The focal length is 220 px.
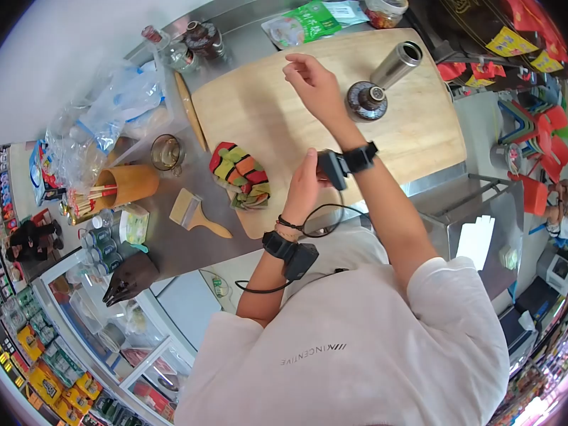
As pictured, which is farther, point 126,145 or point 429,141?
point 126,145

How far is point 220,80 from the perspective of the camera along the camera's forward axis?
1.824ft

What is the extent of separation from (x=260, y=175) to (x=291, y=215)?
0.251 meters

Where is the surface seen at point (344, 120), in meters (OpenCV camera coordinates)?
(0.093, -0.143, 0.307)

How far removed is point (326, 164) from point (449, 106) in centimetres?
61.8

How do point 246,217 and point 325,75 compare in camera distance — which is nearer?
point 325,75

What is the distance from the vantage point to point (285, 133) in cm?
57.0

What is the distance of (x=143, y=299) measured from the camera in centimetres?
94.0

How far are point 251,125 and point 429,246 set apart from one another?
0.526m

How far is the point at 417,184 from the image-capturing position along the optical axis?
0.622m

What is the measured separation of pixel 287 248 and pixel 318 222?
0.287 m

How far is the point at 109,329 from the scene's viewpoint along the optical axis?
1.127 metres

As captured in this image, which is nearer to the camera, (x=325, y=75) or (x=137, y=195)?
(x=325, y=75)

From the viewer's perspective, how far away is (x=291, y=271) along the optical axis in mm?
367

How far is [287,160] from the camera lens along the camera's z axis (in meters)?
0.580

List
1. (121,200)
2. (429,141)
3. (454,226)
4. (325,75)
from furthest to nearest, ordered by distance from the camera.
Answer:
(454,226)
(121,200)
(429,141)
(325,75)

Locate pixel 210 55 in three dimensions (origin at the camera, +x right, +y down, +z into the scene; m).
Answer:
(-0.225, -0.485, 0.512)

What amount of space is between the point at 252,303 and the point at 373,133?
53.3 cm

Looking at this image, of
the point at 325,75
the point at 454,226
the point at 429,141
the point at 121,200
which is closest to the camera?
the point at 325,75

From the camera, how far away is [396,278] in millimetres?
311

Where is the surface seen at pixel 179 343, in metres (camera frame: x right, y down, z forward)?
(-0.610, 0.747, 0.987)

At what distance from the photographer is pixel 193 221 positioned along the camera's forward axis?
655mm

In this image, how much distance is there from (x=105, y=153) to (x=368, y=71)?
2.554 ft
